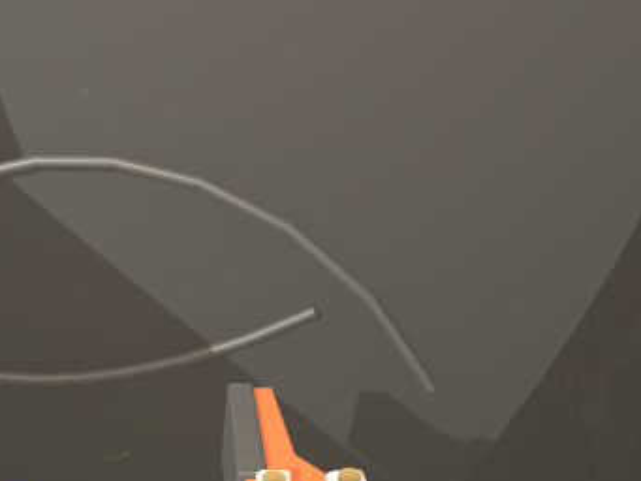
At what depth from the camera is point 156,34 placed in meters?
0.175

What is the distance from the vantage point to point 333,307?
0.219 metres

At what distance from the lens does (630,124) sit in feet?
0.735

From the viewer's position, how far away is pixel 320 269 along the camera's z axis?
0.213m

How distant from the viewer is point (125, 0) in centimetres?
16.9

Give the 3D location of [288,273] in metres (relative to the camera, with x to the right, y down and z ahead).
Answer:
(-0.011, 0.011, 0.211)

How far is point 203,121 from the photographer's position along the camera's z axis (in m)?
0.187

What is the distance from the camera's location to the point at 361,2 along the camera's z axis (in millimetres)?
186

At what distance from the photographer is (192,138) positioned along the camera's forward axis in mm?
188

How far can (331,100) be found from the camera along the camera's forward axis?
0.194m
